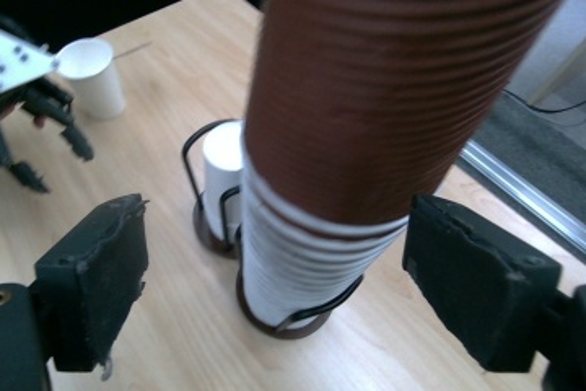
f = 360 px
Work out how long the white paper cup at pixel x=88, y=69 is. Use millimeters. It's 107 mm long.
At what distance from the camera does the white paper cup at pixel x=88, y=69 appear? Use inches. I'd estimate 19.6 in.
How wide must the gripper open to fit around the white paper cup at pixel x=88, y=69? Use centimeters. 6.2 cm or so.
